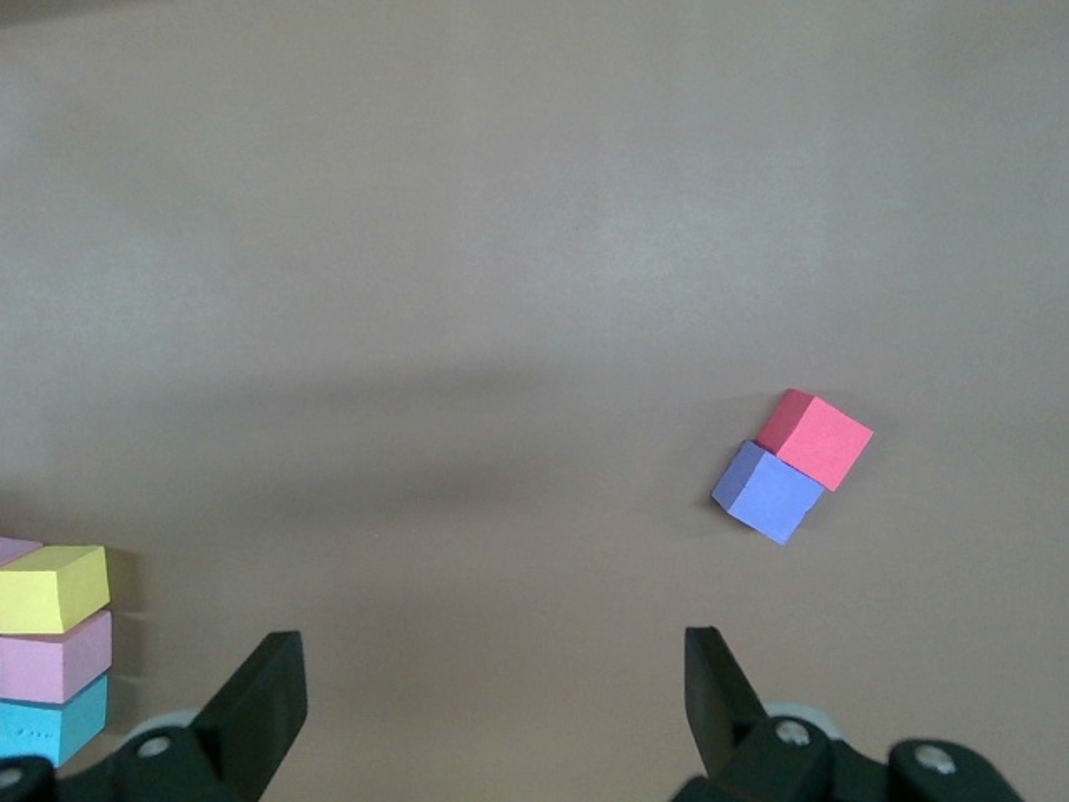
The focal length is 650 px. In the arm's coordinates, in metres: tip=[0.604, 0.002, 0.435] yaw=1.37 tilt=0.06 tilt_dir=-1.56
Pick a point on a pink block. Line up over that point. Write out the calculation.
Pink block: pixel (807, 433)
Going straight down, the gripper lands at: (552, 406)
Gap right in the image ≈ 0.214 m
Gap up in the image ≈ -0.017 m
Image right, in the arm's axes = (cos(yaw), sin(yaw)) = (cos(1.37), sin(1.37)) = (0.199, 0.980)
Image up, in the arm's axes = (-sin(yaw), cos(yaw)) = (-0.980, 0.199)
Move = gap right · image right + gap up · image up = 0.214 · (0.199, 0.980) + (-0.017) · (-0.980, 0.199) = (0.059, 0.206) m
Target = tip + move = (0.604, 0.002) + (0.059, 0.206) = (0.663, 0.208) m
Distance to move = √(0.059² + 0.206²) = 0.214 m
Lined up to begin with (within 0.02 m)? 0.214 ≥ 0.02, so no
